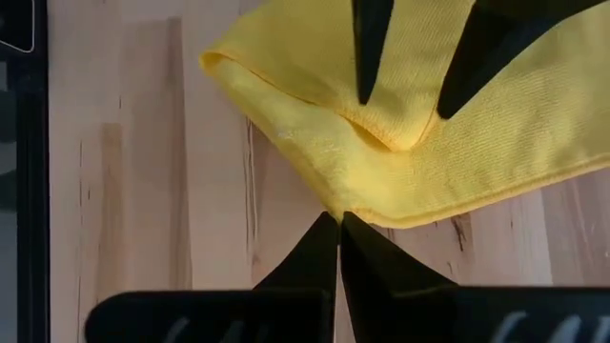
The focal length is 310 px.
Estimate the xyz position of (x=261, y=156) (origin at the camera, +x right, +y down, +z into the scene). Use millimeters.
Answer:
(-31, -10, 197)

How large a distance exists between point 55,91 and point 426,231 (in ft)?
0.85

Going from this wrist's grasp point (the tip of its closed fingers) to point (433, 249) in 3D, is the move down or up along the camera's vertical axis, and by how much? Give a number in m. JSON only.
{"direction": "down", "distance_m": 0.028}

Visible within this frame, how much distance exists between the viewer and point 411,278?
0.06 m

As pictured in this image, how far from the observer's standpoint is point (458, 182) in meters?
0.18

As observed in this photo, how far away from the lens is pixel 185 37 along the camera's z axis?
20.4 cm

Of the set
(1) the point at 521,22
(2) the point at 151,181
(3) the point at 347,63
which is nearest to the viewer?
(1) the point at 521,22

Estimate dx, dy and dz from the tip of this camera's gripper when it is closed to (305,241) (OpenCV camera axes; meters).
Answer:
(-0.012, -0.001, -0.029)

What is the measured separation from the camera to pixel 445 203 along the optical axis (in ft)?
0.60

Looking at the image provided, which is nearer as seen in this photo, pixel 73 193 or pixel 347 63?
pixel 347 63

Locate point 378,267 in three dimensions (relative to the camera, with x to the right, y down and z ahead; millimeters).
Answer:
(15, 20, 67)

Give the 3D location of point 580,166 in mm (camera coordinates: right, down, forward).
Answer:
(158, -4, 179)

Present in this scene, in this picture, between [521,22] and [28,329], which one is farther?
[28,329]

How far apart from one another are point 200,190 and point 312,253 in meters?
0.14

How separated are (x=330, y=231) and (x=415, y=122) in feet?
0.39

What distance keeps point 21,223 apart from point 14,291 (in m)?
0.04

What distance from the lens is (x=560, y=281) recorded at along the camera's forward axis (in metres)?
0.18

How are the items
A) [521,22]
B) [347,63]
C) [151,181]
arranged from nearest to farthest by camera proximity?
[521,22]
[347,63]
[151,181]

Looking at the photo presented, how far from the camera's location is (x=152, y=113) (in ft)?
0.66

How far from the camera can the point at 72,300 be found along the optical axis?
0.20 metres

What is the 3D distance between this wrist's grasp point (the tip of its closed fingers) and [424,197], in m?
0.09

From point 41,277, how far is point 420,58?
27.9 cm

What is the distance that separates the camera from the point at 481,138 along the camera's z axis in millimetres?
185

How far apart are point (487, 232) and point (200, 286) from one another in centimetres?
18.0

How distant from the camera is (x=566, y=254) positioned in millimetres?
185

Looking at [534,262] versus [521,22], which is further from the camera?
[534,262]

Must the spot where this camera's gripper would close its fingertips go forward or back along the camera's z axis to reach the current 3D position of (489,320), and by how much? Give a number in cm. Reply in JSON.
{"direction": "back", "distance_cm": 7.4}
